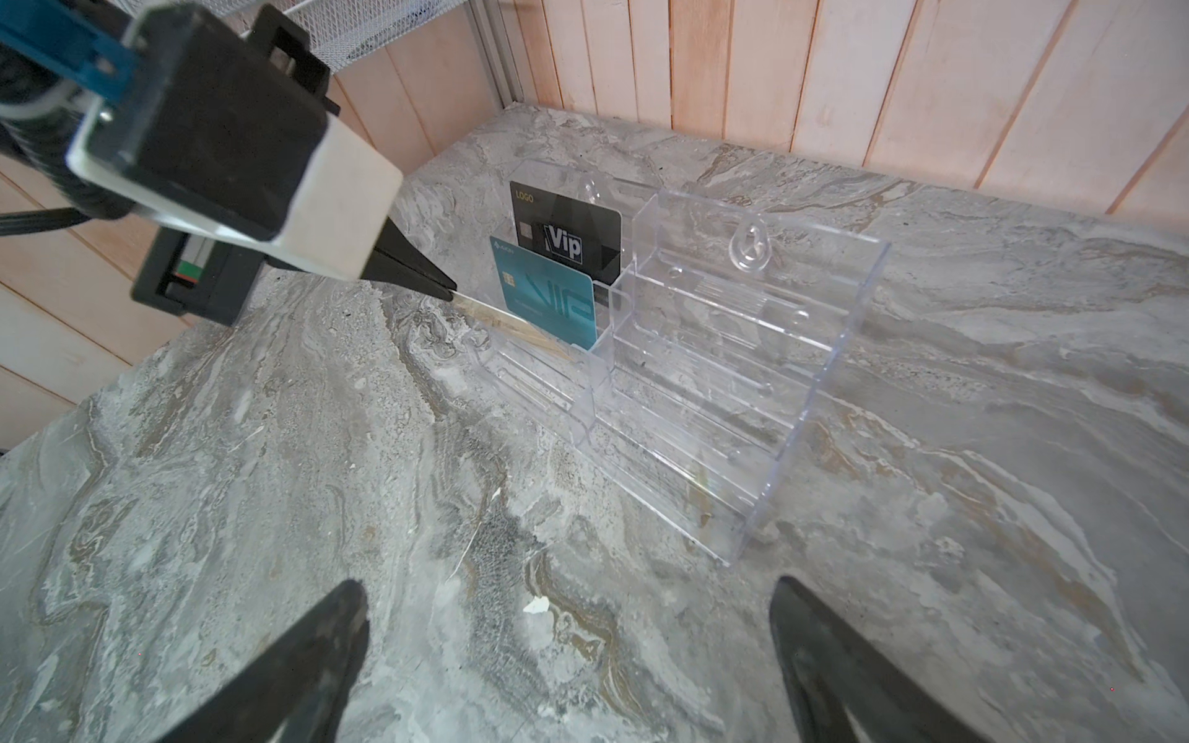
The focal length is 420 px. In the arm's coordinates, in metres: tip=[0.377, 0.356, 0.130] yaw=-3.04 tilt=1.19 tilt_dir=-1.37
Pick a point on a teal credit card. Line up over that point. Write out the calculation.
Teal credit card: at (547, 290)
Going straight down, the gripper lands at: (629, 669)
Offset right in the picture ≈ -0.021 m
Offset up in the picture ≈ 0.169 m
Picture right, in the arm's axes = (cos(yaw), sin(yaw)) = (cos(-3.04), sin(-3.04)) = (-0.995, -0.101)
Picture up, in the arm's axes = (-sin(yaw), cos(yaw)) = (0.101, -0.995)
Move = offset right · picture right + offset up · picture up = -0.021 · (-0.995, -0.101) + 0.169 · (0.101, -0.995) = (0.038, -0.166) m
Goal = tip + move = (0.377, 0.356) + (0.038, -0.166) = (0.415, 0.190) m
Distance to move = √(0.038² + (-0.166)²) = 0.170 m
Lined up before moving (within 0.02 m)? 0.170 ≥ 0.02, so no
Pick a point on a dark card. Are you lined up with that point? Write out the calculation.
Dark card: at (567, 228)
Going straight down, the gripper lands at: (629, 669)
Offset right in the picture ≈ -0.001 m
Offset up in the picture ≈ 0.183 m
Picture right, in the arm's axes = (cos(yaw), sin(yaw)) = (cos(-3.04), sin(-3.04)) = (-0.995, -0.101)
Picture up, in the arm's axes = (-sin(yaw), cos(yaw)) = (0.101, -0.995)
Move = offset right · picture right + offset up · picture up = -0.001 · (-0.995, -0.101) + 0.183 · (0.101, -0.995) = (0.019, -0.182) m
Goal = tip + move = (0.377, 0.356) + (0.019, -0.182) = (0.396, 0.174) m
Distance to move = √(0.019² + (-0.182)²) = 0.183 m
Lined up (within 0.02 m)? 0.183 ≥ 0.02, so no
